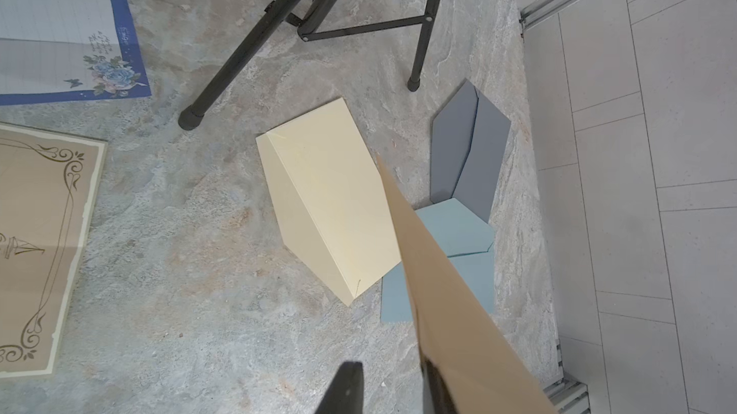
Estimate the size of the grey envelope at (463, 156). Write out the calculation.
Actual span ≈ 18.6 cm
Edges: (454, 197), (479, 92)
Span in pixels = √((479 - 454)² + (197 - 92)²) = 108 px
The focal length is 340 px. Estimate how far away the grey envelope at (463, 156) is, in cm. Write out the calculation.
Distance from the camera = focal length · actual span / span in pixels = 340 · 18.6 / 108 = 58.6 cm
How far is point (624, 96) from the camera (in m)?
0.613
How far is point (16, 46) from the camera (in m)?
0.285
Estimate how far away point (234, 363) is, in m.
0.349
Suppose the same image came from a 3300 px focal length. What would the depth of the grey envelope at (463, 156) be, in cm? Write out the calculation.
Distance from the camera = focal length · actual span / span in pixels = 3300 · 18.6 / 108 = 568.3 cm
